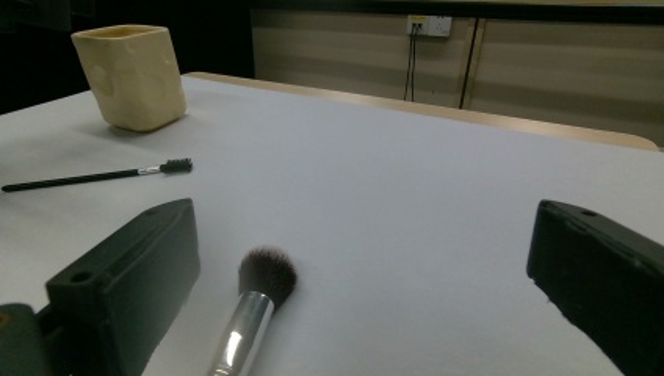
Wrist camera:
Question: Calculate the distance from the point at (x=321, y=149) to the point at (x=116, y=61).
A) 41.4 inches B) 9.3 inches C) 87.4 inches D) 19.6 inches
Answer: B

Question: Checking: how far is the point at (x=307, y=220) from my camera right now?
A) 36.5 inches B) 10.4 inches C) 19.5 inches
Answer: B

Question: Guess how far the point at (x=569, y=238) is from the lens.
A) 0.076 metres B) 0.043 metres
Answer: A

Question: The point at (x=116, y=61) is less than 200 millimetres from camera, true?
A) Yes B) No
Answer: B

